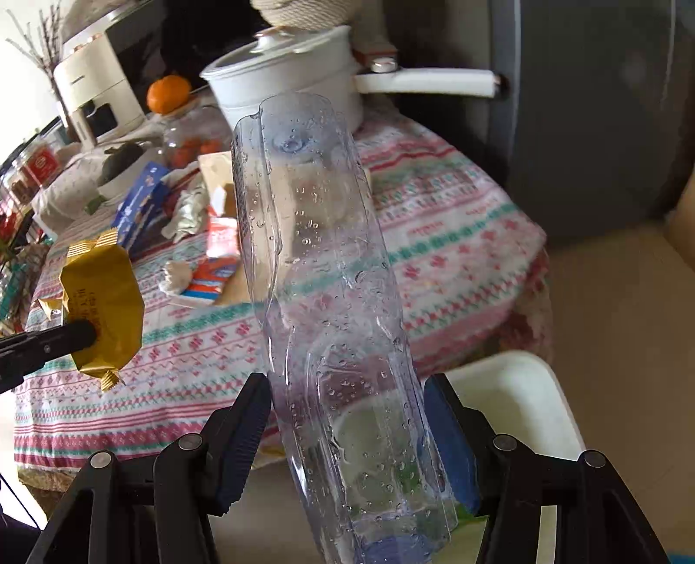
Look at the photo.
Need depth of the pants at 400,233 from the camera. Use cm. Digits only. can't see any pants
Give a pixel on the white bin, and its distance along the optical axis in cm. 521,404, 31.4 cm
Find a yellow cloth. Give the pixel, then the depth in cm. not in the image
